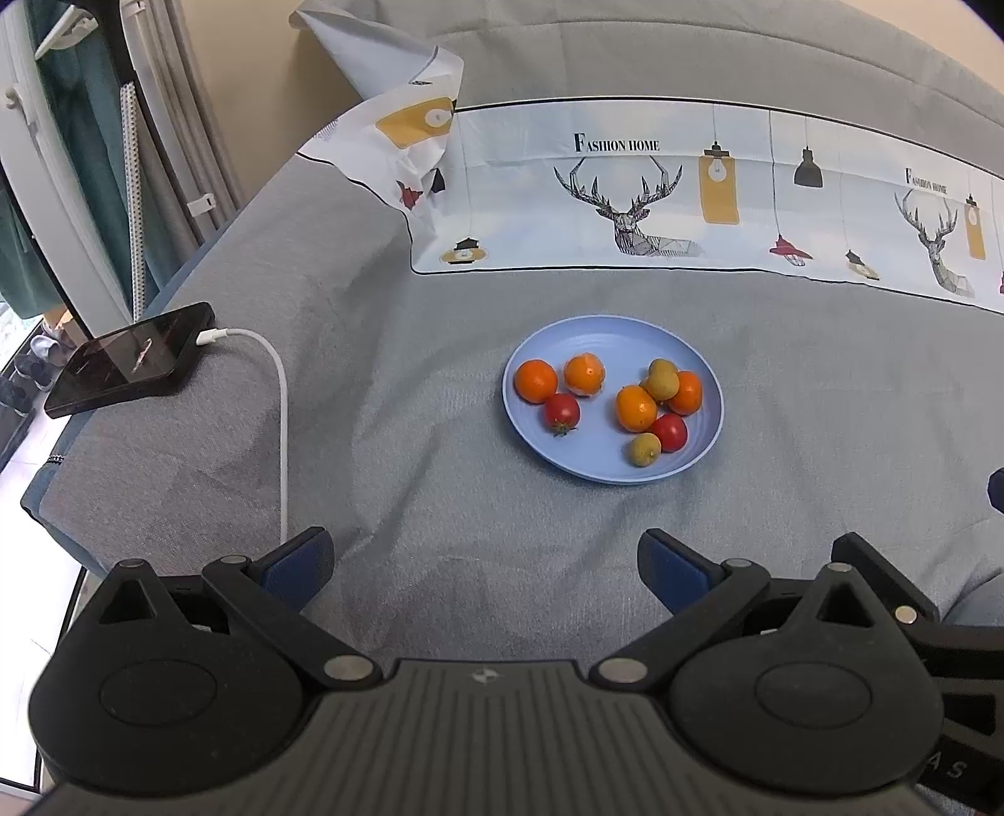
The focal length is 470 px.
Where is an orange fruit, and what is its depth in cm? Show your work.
Location: (635, 409)
Opposite edges: (618, 393), (650, 425)
Apparent span = sqrt((650 - 618)^2 + (425 - 393)^2) = 45 px
Actual span: about 3.8 cm
Distance = focal length * actual span / apparent span = 470 * 3.8 / 45 = 39.7 cm
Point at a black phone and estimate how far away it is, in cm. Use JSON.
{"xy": [148, 358], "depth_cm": 24.5}
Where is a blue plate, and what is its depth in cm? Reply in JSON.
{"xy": [594, 451], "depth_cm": 37.7}
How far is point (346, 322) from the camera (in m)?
0.392
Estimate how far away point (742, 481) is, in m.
0.342
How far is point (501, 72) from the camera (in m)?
0.526
